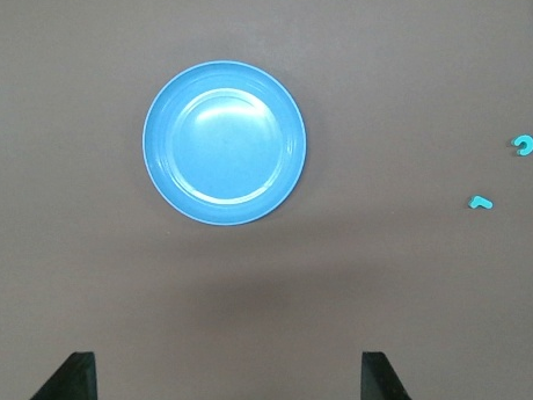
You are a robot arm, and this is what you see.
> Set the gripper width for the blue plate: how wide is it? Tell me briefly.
Best guess: 19.7 cm.
